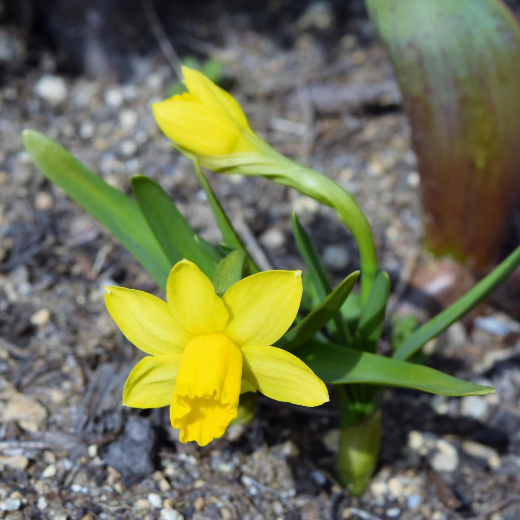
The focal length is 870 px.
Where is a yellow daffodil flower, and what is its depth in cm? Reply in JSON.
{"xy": [213, 347], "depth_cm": 23.4}
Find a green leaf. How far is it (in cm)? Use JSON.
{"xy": [381, 371], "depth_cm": 26.0}
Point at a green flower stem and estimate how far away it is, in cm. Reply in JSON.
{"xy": [310, 189], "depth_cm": 26.0}
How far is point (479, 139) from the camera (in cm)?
33.5
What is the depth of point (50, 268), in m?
0.373
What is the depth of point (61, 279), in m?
0.370
